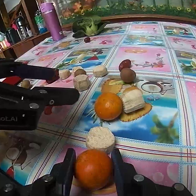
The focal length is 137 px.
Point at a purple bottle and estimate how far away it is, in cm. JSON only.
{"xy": [51, 22], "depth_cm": 53.0}
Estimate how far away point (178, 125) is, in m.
0.134
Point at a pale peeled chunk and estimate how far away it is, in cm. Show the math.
Pixel: (100, 139)
Opposite edges: (87, 136), (115, 142)
Apparent span = sqrt((115 - 87)^2 + (142 - 136)^2) = 29 px
True span ≈ 2.8 cm
Depth = focal length * true span / apparent span = 137 * 2.8 / 29 = 13.2 cm
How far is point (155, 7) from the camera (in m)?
0.903
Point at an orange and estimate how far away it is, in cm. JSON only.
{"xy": [93, 169], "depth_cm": 9.4}
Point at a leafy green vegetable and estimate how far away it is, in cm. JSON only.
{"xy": [89, 26], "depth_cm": 45.5}
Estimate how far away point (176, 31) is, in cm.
38.8
